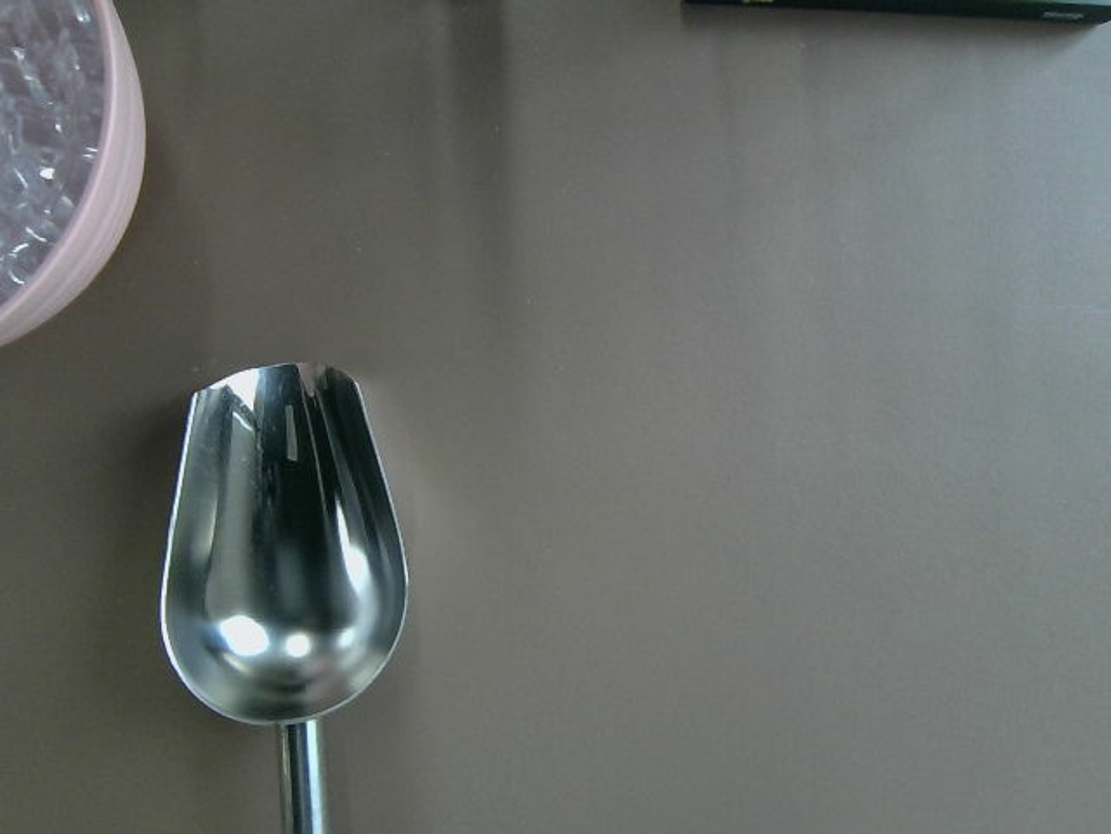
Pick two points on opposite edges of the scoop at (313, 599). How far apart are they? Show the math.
Real span: about 9.6 cm
Edges: (164, 581), (404, 611)
Apparent span = sqrt((404 - 164)^2 + (611 - 581)^2) = 242 px
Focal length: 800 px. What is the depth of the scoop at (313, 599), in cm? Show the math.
Depth = focal length * real span / apparent span = 800 * 9.6 / 242 = 31.7 cm
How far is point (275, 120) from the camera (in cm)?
35.7
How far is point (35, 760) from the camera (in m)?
0.348
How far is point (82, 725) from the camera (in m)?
0.350
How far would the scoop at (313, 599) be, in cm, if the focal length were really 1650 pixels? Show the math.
Depth = focal length * real span / apparent span = 1650 * 9.6 / 242 = 65.5 cm
